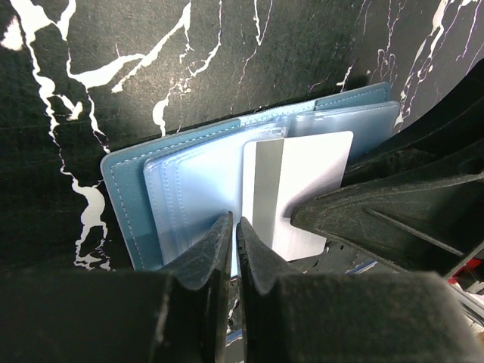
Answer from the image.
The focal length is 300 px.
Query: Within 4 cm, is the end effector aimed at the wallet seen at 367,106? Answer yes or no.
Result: no
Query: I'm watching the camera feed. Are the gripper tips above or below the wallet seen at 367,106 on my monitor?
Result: below
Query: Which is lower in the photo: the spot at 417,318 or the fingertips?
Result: the spot at 417,318
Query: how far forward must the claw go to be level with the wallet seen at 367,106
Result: 45 mm
